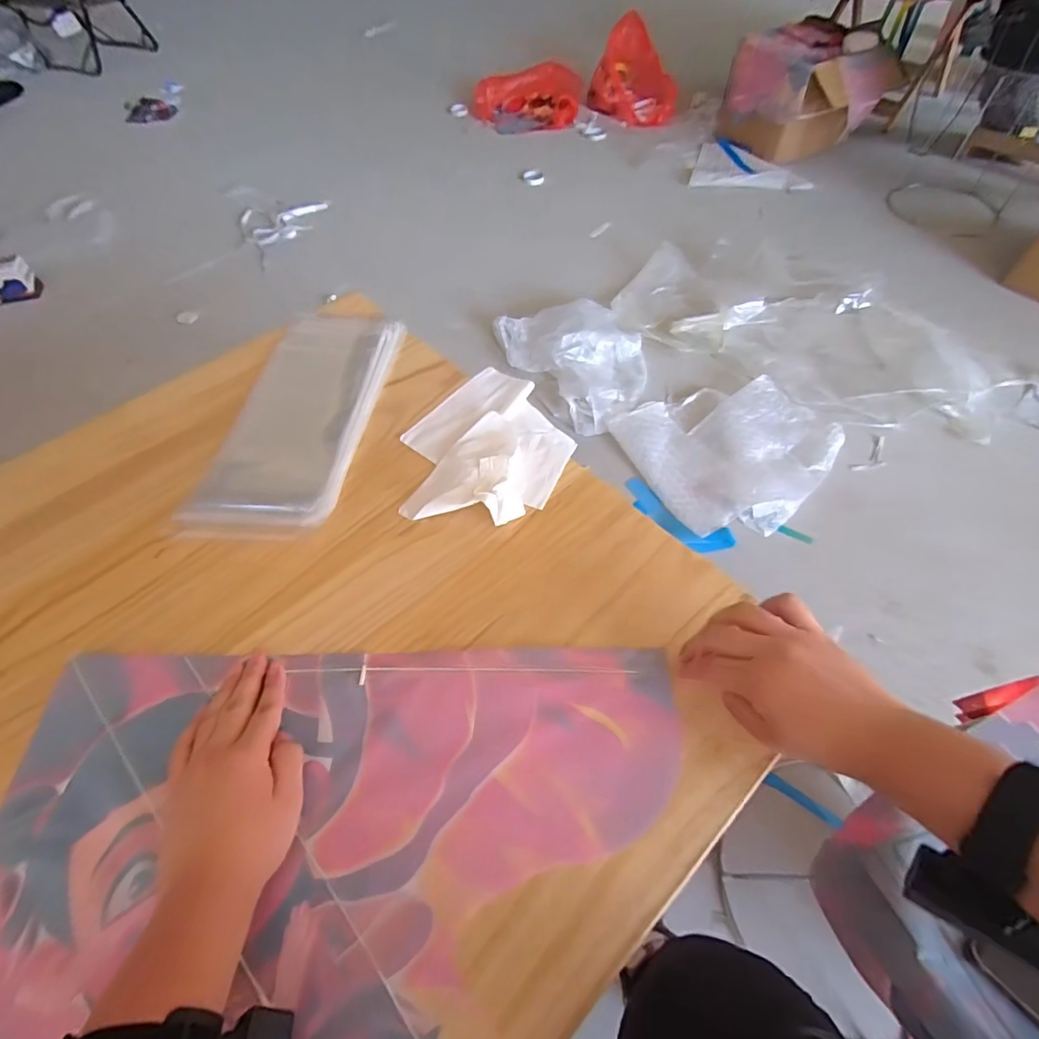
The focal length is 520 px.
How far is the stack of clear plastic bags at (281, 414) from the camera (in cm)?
61.9
